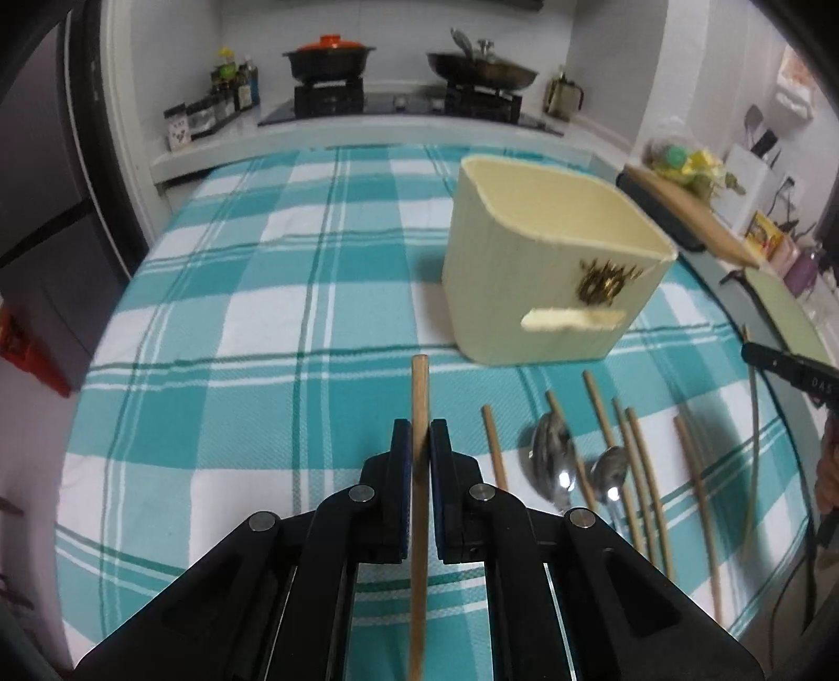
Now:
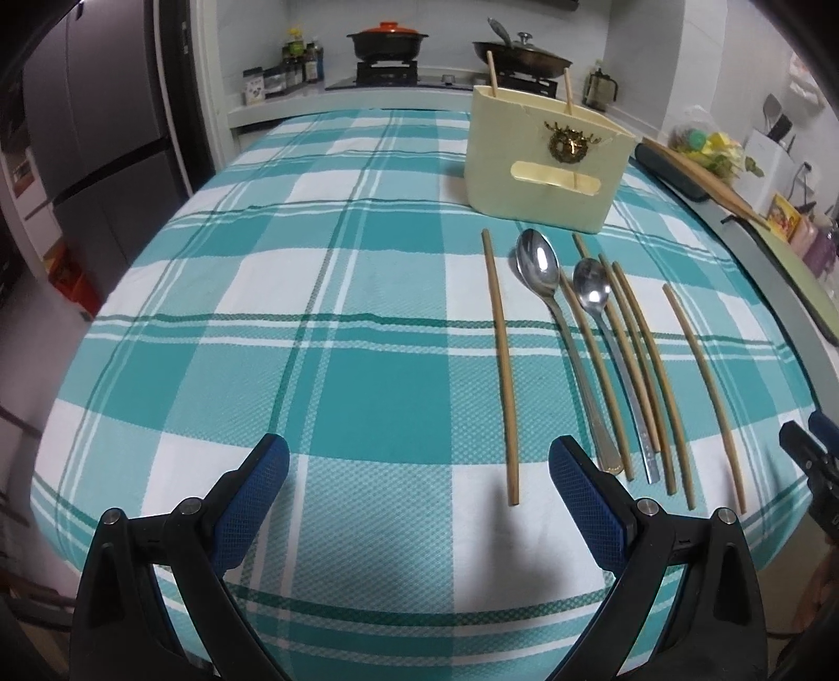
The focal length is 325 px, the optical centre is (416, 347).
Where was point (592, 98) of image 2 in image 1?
[555, 107]
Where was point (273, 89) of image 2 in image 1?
[200, 128]
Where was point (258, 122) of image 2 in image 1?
[185, 174]
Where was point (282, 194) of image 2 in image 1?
[212, 337]
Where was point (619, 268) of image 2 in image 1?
[632, 414]
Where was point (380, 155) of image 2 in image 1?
[329, 244]
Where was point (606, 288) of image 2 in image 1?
[625, 477]
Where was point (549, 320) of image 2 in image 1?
hidden
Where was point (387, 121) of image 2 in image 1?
[332, 170]
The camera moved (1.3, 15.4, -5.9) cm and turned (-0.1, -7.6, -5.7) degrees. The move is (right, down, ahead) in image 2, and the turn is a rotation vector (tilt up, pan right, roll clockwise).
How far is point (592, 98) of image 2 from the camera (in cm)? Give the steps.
In image 1: (555, 107)
Lens distortion: too large to triangulate
Depth ~ 83.5 cm
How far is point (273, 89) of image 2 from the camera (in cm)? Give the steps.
In image 1: (200, 128)
Lens distortion: too large to triangulate
Depth ~ 61.7 cm
